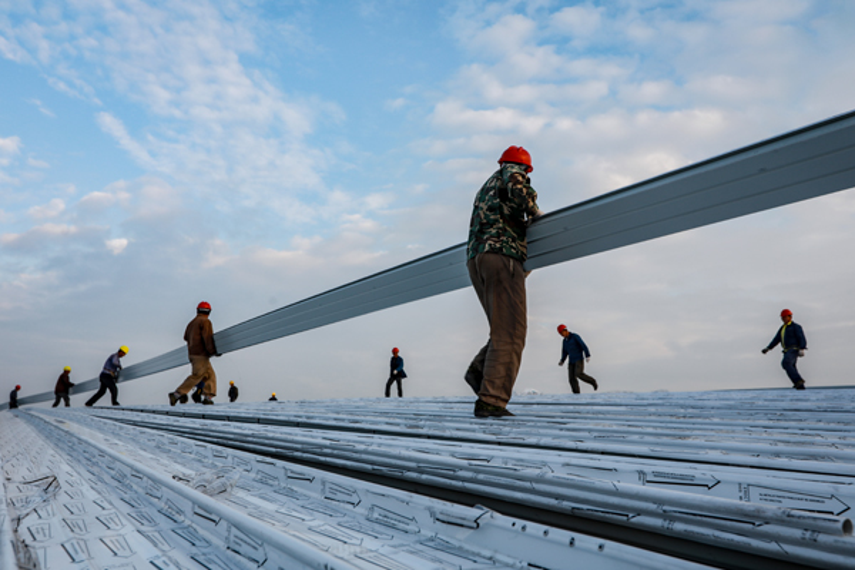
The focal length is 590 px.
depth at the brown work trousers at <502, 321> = 3.67 metres.
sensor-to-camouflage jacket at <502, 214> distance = 3.88 metres.
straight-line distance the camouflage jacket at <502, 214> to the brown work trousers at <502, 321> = 0.72 metres.
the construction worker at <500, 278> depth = 3.72 metres.
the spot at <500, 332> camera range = 3.64 metres.
